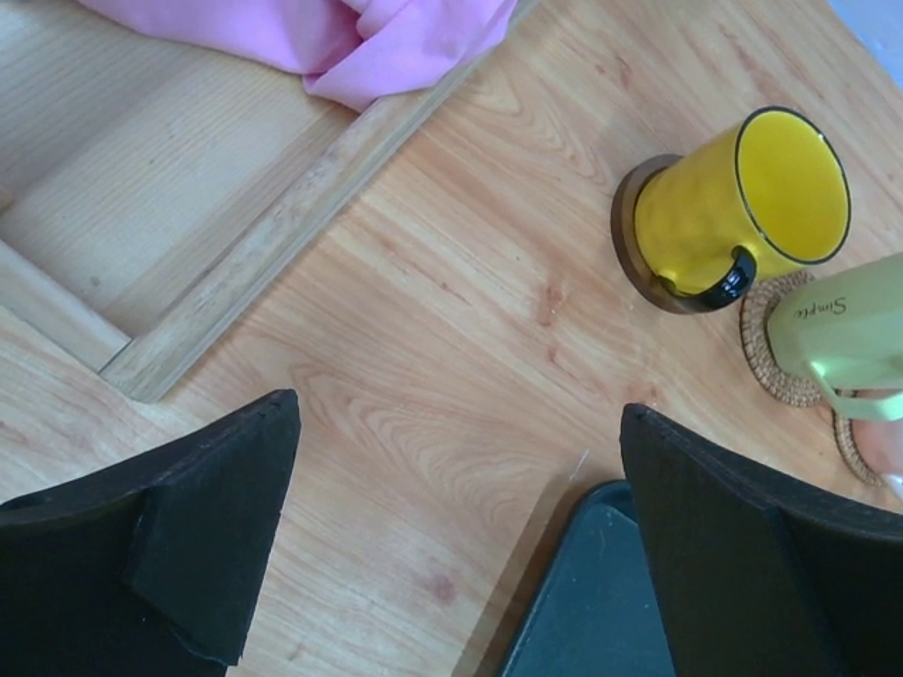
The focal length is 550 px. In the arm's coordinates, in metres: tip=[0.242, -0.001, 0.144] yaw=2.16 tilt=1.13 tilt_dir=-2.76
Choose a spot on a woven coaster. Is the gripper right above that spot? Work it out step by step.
Woven coaster: at (795, 391)
Where the gripper would land: (350, 431)
Gap right in the picture ~ 0.318 m
Gap up in the picture ~ 0.042 m
Picture right, in the arm's axes = (cos(yaw), sin(yaw)) = (cos(2.16), sin(2.16)) = (-0.556, 0.831)
Picture up, in the arm's axes = (-sin(yaw), cos(yaw)) = (-0.831, -0.556)
Move = gap right * picture right + gap up * picture up = 0.318 * (-0.556, 0.831) + 0.042 * (-0.831, -0.556) = (-0.212, 0.241) m
Goal = tip + move = (0.242, -0.001) + (-0.212, 0.241) = (0.030, 0.240) m
Distance to move = sqrt((-0.212)**2 + 0.241**2) = 0.321 m
Lined up (within 0.02 m)? 0.321 >= 0.02, so no
